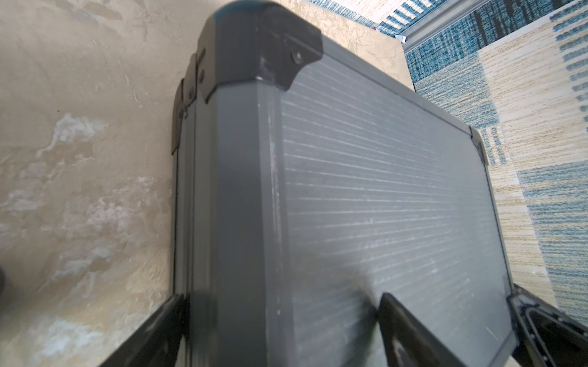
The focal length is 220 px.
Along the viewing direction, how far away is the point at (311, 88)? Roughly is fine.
About 0.09 meters
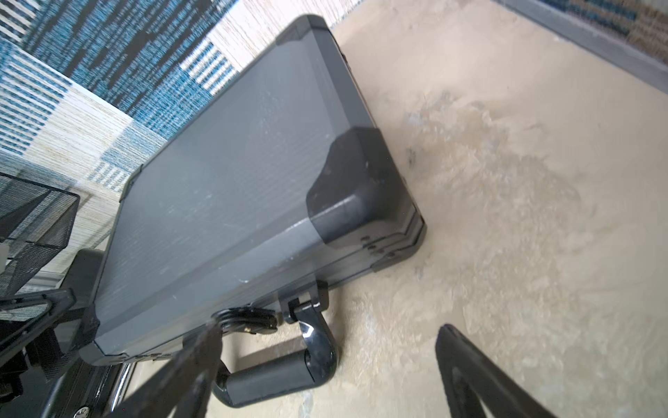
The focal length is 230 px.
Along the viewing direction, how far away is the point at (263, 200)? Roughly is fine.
About 0.15 meters
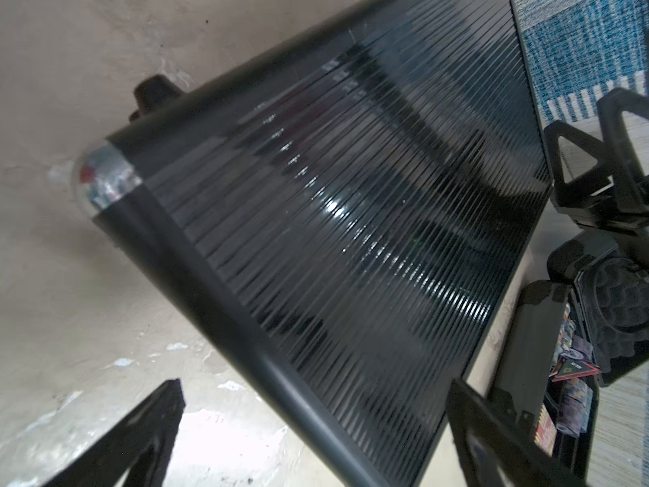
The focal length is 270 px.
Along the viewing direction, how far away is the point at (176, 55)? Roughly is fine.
About 0.13 meters
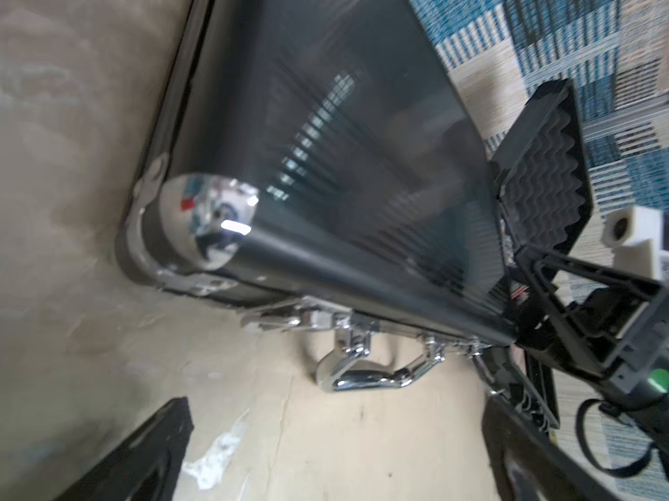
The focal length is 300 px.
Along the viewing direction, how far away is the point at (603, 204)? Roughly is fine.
About 0.67 meters
